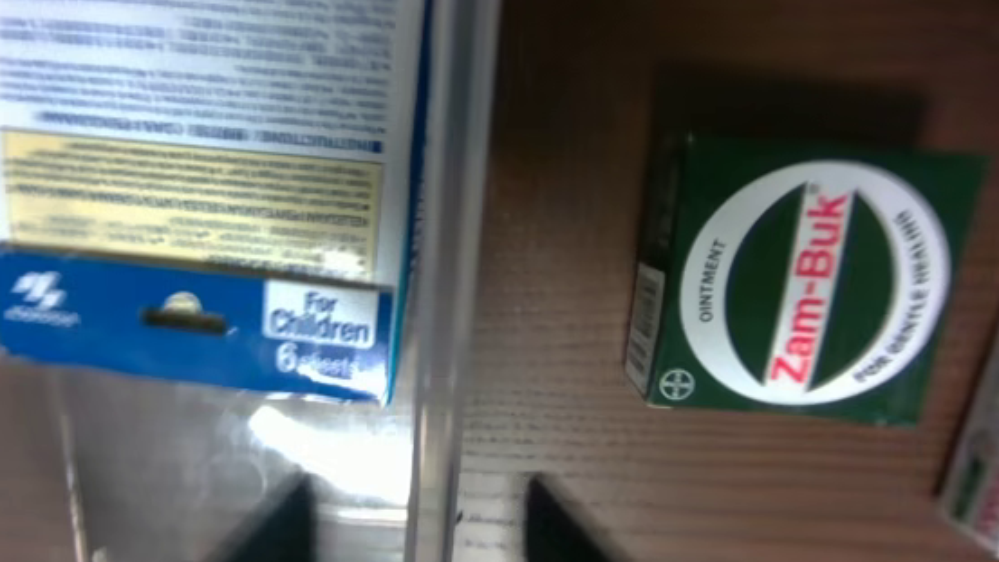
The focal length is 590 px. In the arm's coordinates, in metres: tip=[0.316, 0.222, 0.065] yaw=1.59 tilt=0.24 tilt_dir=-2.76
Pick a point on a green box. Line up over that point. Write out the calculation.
Green box: at (804, 235)
Spot straight below the gripper: (443, 371)
Gap right in the image ≈ 0.081 m
Gap up in the image ≈ 0.042 m
Image right, in the arm's axes = (cos(yaw), sin(yaw)) = (cos(1.59), sin(1.59)) = (-0.019, 1.000)
Image up, in the arm's axes = (-sin(yaw), cos(yaw)) = (-1.000, -0.019)
Move = gap right · image right + gap up · image up = 0.081 · (-0.019, 1.000) + 0.042 · (-1.000, -0.019) = (-0.044, 0.080) m
New position = tip + move = (0.316, 0.222) + (-0.044, 0.080) = (0.272, 0.302) m
Distance to move = √((-0.044)² + 0.080²) = 0.091 m
Lined up already (within 0.02 m)? 0.091 ≥ 0.02, so no
